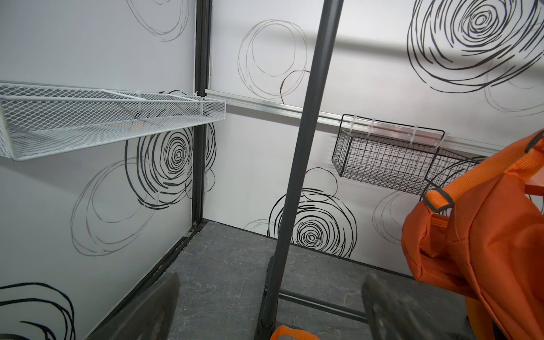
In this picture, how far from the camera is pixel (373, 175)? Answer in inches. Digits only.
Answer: 23.2
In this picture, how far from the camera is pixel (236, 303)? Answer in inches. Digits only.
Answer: 17.5
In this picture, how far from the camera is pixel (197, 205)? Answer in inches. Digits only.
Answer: 27.4
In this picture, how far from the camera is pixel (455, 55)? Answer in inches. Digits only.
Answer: 18.3
